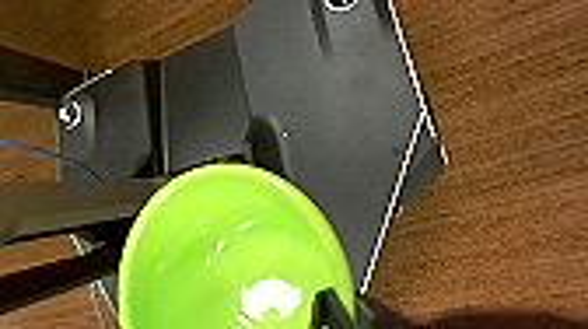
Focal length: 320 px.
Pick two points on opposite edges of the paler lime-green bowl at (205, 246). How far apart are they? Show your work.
Actual size ≈ 10.3 cm
Edges: (124, 246), (341, 246)
Size in pixels = 341 − 124 = 217 px
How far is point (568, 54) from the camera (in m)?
0.572
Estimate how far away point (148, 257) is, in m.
0.158
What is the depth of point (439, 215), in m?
0.548
